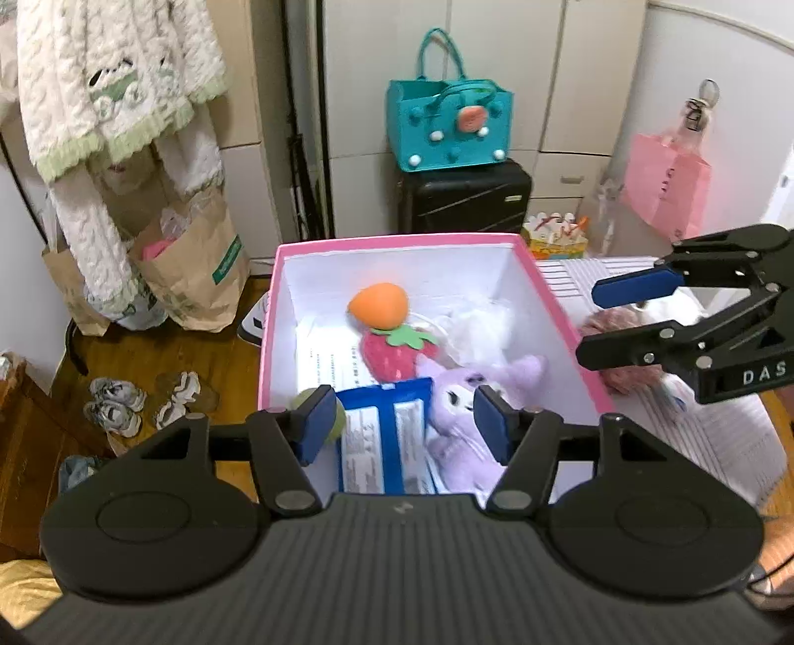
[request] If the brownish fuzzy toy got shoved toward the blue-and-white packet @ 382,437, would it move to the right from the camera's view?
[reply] no
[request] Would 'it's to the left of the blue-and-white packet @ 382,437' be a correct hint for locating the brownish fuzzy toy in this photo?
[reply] no
